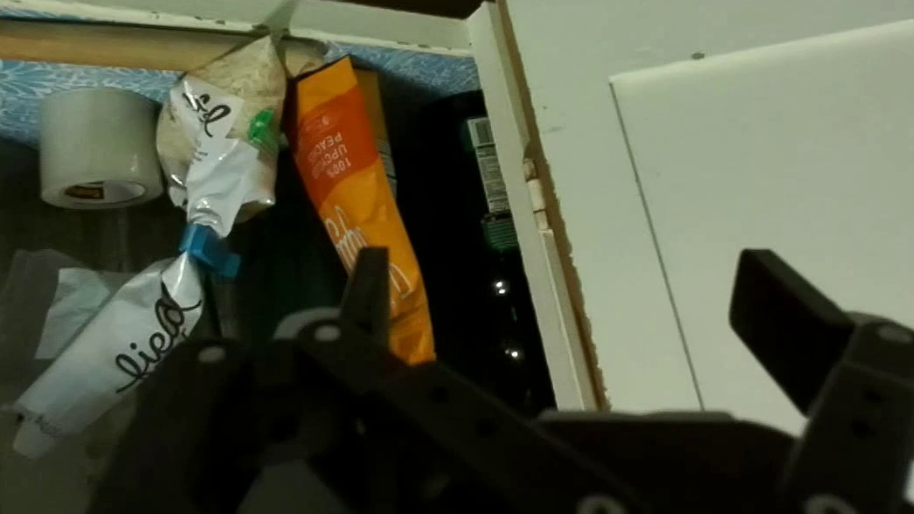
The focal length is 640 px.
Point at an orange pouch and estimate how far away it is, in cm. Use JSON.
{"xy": [355, 192], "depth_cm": 34.0}
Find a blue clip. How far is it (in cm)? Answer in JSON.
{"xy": [210, 249], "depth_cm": 32.5}
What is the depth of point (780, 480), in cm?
7.3
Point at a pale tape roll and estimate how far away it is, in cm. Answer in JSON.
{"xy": [100, 148], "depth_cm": 32.5}
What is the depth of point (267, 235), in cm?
44.0
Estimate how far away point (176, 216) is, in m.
0.453
